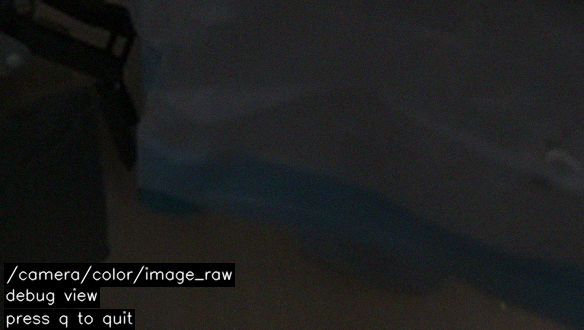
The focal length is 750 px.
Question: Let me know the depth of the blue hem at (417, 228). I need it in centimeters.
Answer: About 18.2 centimeters.

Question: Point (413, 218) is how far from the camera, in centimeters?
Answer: Its depth is about 18.0 centimeters.

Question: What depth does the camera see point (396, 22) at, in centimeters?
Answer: Roughly 14.7 centimeters from the viewpoint.

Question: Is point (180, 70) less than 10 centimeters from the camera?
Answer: no

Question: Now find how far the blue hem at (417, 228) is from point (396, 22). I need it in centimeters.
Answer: Looks like 5.7 centimeters.

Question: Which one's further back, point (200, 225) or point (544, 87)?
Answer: I think point (200, 225).

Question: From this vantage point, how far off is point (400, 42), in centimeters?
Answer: Its depth is about 15.0 centimeters.

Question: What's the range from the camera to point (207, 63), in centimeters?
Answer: Roughly 17.0 centimeters from the viewpoint.

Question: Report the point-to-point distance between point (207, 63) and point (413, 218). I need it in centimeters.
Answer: I get 6.1 centimeters.

